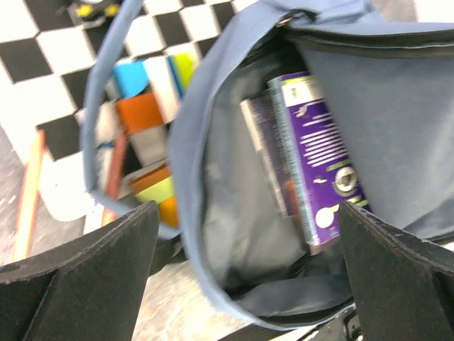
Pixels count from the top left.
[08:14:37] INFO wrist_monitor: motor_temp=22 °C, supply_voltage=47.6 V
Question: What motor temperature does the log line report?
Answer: The log line reports a motor temperature of 22 °C.

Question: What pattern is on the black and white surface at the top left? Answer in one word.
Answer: Checkered

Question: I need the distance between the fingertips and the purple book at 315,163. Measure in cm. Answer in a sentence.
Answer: From the fingertips, the distance to the purple book at 315,163 comes to 21.4cm.

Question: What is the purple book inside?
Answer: The purple book is inside an open grey bag.

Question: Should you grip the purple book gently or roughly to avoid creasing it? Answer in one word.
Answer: Gently

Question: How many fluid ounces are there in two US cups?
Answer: There are 16 US fluid ounces in two US cups.

